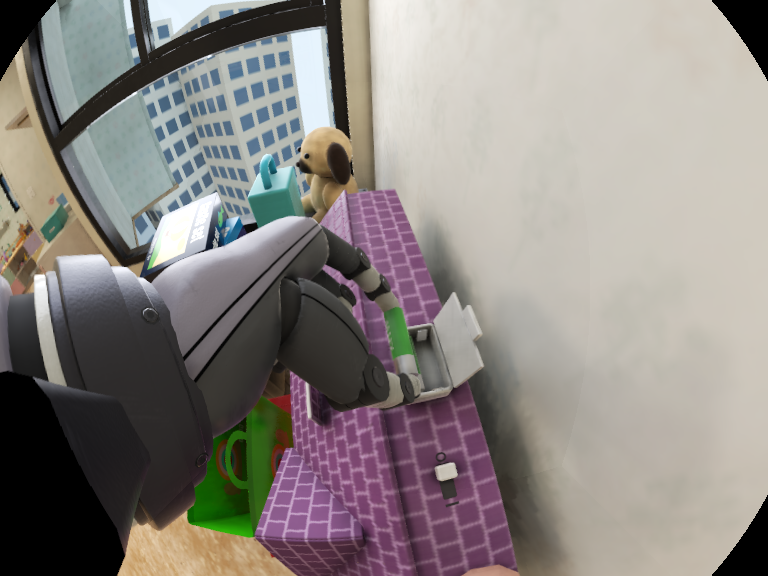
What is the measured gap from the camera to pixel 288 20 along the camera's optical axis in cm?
46.6

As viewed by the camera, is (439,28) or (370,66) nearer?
(439,28)

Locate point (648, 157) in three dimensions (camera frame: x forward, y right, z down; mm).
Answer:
(62, 115, -57)

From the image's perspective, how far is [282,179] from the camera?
0.544 metres

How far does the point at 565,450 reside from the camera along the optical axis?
0.445ft

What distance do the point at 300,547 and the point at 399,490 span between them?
113 mm

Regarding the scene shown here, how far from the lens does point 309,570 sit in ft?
0.495

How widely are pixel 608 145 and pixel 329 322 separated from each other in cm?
15.2

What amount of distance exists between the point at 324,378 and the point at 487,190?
0.214 meters

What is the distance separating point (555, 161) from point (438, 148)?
0.703 feet

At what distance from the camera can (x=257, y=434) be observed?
1.468 feet

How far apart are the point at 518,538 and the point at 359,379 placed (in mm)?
317

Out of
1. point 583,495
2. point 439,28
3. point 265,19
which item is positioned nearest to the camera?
point 583,495

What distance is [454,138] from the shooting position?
256mm

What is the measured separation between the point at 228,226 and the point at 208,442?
2.752 feet

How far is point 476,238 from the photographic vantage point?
259 millimetres

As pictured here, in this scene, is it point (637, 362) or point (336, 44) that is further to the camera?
point (336, 44)

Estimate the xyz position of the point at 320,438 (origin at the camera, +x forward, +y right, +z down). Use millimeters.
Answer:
(241, -67, 159)

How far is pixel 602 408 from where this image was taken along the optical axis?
10.6 cm

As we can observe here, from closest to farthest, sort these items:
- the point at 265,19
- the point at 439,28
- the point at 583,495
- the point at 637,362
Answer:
1. the point at 637,362
2. the point at 583,495
3. the point at 439,28
4. the point at 265,19

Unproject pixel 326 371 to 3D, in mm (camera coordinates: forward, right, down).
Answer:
(81, -19, 27)

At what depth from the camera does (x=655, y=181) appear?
0.062m
